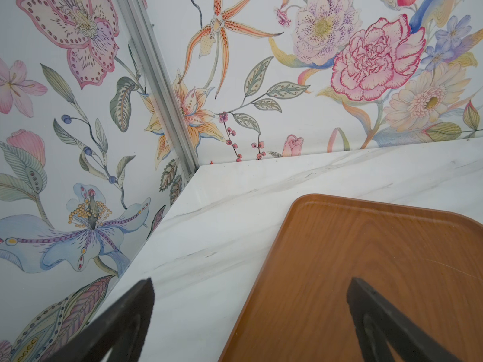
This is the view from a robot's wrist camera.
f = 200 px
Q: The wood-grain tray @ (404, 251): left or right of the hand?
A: Right, judging by the image.
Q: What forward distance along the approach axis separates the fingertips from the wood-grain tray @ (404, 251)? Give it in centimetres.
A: 10.8 cm in the pointing direction.
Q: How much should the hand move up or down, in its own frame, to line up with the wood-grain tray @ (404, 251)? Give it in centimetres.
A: Move 8.8 cm down.
